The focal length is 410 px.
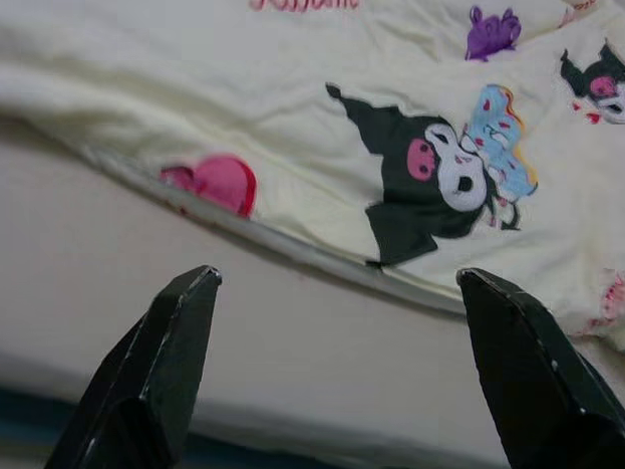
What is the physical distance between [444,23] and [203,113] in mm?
363

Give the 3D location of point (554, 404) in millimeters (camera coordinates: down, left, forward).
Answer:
(29, -41, 68)

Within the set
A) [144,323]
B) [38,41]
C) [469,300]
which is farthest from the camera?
[38,41]

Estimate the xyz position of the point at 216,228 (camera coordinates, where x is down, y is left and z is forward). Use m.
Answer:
(-0.005, 0.076, 0.325)

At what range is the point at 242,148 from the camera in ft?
1.042

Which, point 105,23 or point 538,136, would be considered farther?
point 538,136

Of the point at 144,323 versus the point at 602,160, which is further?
the point at 602,160

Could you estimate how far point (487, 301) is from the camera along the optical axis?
0.310 ft

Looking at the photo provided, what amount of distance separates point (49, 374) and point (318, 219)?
8.41 inches

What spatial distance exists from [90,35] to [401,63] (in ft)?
0.995

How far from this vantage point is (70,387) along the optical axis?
0.878 feet

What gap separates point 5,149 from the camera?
0.275m

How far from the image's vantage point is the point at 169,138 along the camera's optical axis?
0.289m

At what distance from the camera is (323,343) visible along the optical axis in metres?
0.341

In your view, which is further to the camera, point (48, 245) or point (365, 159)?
point (365, 159)

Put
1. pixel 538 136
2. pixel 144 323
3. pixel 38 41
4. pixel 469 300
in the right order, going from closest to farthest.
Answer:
pixel 144 323 → pixel 469 300 → pixel 38 41 → pixel 538 136

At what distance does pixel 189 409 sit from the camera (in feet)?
0.281

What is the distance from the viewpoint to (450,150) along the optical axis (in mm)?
425

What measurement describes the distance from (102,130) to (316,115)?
16.8 centimetres

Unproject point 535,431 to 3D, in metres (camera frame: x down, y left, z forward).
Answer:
(0.035, -0.040, 0.072)

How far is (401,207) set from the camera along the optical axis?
38.3 centimetres

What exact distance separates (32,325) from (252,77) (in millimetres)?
238

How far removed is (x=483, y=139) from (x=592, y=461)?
44.2 cm
